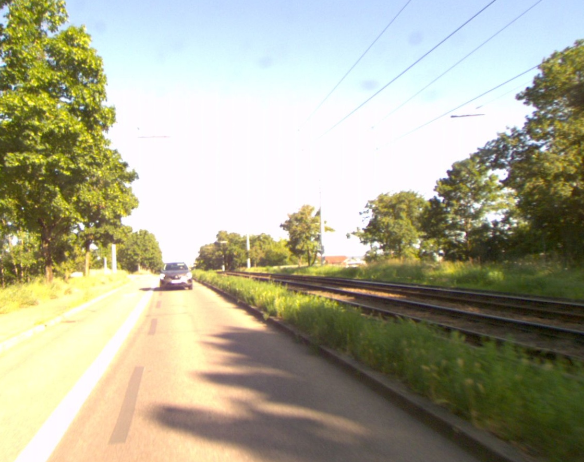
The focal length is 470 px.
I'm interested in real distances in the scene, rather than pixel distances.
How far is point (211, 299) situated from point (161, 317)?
18.9ft

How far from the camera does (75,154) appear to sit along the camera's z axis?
44.0 ft

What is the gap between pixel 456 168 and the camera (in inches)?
1735

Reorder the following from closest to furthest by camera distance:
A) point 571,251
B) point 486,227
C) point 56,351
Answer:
point 56,351
point 571,251
point 486,227

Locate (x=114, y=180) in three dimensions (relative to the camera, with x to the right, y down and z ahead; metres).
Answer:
(-9.41, -2.74, 23.86)

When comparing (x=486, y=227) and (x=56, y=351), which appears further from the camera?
(x=486, y=227)

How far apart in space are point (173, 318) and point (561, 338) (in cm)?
873

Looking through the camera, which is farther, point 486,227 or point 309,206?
point 309,206

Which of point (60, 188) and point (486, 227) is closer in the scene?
point (60, 188)

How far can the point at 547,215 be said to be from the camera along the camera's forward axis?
113 ft

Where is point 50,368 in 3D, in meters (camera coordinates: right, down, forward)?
(-3.97, 2.26, 7.01)

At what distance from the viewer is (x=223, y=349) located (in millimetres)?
8625

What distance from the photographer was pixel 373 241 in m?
58.6

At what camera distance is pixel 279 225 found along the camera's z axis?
234ft

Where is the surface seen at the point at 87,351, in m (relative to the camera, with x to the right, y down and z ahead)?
(-3.93, 2.30, 8.35)

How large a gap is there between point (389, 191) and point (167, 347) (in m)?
50.3

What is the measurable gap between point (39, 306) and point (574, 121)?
27662mm

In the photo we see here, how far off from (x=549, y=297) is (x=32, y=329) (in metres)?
13.7

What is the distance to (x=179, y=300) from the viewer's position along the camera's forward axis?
18.7 m

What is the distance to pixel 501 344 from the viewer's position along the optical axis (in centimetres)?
892

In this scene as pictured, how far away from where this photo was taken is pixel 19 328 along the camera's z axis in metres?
10.5

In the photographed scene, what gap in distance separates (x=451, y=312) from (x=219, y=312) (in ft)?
20.8

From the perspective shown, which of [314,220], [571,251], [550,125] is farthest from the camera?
[314,220]
